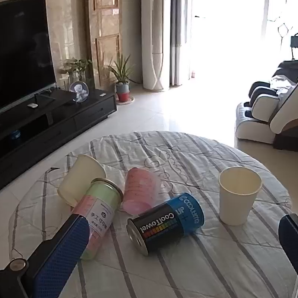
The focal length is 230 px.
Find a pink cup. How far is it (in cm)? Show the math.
Pixel: (139, 190)
Endpoints: (124, 189), (158, 194)
Size in pixels = √((158 - 124)² + (194 - 189)²) = 34 px
Real size ≈ 6.1 cm
Depth = focal length × real size / size in pixels = 230 × 6.1 / 34 = 41.3 cm
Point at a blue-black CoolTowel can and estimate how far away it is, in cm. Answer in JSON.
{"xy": [166, 228], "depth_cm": 32.3}
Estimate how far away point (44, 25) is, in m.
1.403
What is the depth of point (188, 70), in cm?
320.4
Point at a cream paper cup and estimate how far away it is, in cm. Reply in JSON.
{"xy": [237, 194], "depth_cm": 33.5}
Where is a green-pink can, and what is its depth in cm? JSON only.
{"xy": [97, 213], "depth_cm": 33.0}
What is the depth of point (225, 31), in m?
2.958
